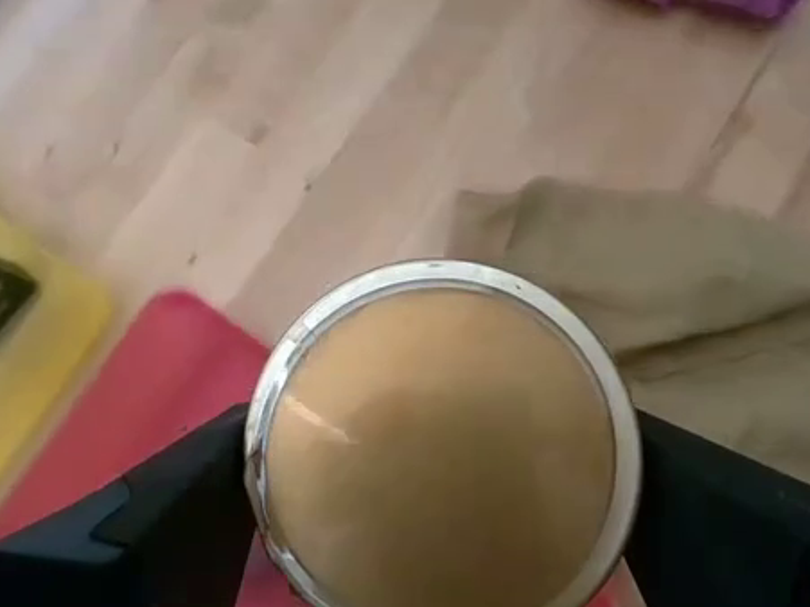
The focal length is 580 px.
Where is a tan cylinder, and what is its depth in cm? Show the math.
Location: (440, 448)
Edge pixels: (245, 453), (640, 453)
Size in pixels = 640 - 245 = 395 px
Real size ~ 5.7 cm
Distance from the camera = focal length * real size / size in pixels = 580 * 5.7 / 395 = 8.4 cm
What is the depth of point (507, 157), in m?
0.350
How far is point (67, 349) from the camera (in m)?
0.346
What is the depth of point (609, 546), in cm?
7.9
